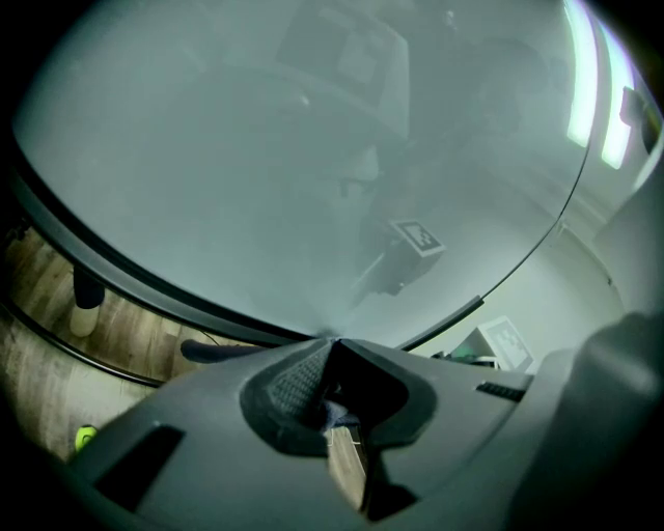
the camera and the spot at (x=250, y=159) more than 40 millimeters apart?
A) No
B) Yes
B
